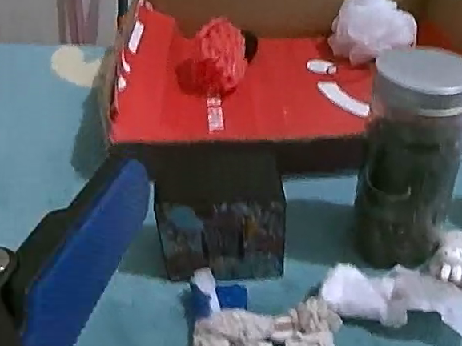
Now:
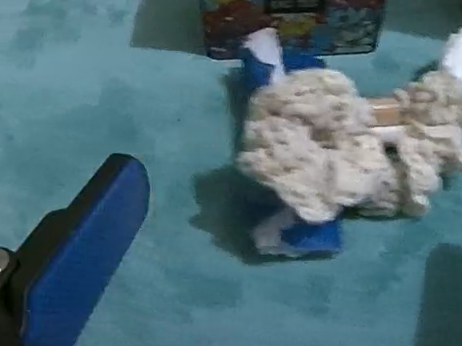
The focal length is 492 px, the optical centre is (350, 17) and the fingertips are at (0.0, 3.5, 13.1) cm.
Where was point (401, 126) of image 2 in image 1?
[290, 332]
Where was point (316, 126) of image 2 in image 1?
[232, 339]
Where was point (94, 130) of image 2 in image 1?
[99, 329]
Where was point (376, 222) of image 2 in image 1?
out of view
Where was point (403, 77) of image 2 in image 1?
[299, 295]
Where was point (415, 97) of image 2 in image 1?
[300, 315]
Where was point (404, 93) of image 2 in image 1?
[294, 312]
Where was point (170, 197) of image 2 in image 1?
out of view
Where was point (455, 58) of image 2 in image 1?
[329, 287]
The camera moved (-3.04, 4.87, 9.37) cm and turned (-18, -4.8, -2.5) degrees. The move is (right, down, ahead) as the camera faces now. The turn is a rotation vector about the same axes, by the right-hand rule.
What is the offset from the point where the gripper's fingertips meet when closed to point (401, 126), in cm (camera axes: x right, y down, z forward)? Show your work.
Same point in image 1: (290, 332)
Lens distortion: too large to triangulate
Depth ~ 14.0 cm
Right of the camera = (x - centre x) * depth / focal length = (401 - 350) * 14.0 / 492 = 1.5 cm
Down from the camera = (y - centre y) * depth / focal length = (126 - 17) * 14.0 / 492 = 3.1 cm
From the fingertips = (right, down, depth) - fingertips = (1.5, 3.1, 14.0) - (0.0, 3.5, 13.1) = (1.5, -0.4, 0.9) cm
Would the fingertips close on that exact spot? maybe
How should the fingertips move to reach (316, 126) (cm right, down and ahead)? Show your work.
Same point in image 1: (232, 339)
Lens distortion: too large to triangulate
Depth ~ 11.6 cm
Right of the camera = (x - centre x) * depth / focal length = (316 - 350) * 11.6 / 492 = -0.8 cm
Down from the camera = (y - centre y) * depth / focal length = (126 - 17) * 11.6 / 492 = 2.6 cm
From the fingertips = (right, down, depth) - fingertips = (-0.8, 2.6, 11.6) - (0.0, 3.5, 13.1) = (-0.8, -0.9, -1.5) cm
Would the fingertips close on that exact spot? maybe
